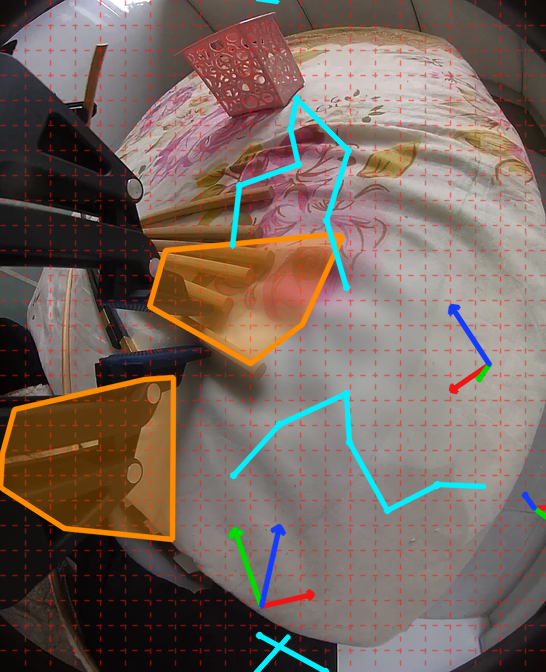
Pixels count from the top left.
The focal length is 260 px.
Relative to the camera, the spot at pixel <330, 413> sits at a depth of 0.091 m.
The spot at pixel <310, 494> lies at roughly 0.083 m from the camera.
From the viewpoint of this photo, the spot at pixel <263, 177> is 0.146 m away.
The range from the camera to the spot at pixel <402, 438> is 0.077 m.
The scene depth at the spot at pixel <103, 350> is 0.164 m.
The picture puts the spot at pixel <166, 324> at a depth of 0.141 m.
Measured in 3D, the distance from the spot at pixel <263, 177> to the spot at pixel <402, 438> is 0.161 m.
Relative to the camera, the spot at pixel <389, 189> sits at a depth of 0.106 m.
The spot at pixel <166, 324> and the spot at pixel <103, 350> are 0.070 m apart.
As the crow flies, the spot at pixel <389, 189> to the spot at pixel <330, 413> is 0.110 m.
